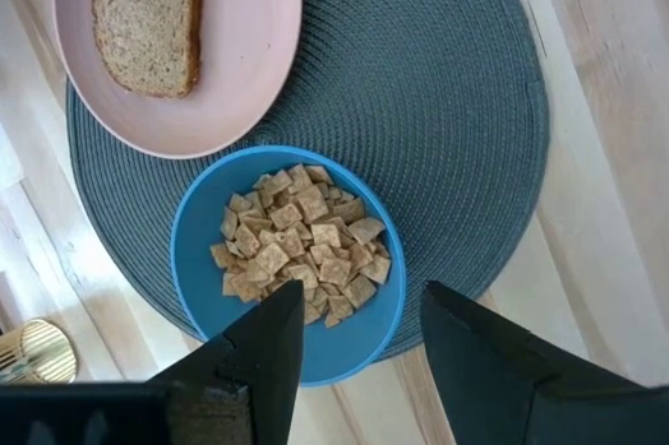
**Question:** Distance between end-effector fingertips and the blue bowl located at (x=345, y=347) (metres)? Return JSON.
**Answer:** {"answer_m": 0.170}

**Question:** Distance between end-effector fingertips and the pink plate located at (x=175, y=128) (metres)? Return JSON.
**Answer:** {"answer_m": 0.253}

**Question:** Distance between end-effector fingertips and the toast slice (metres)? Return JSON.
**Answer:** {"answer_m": 0.276}

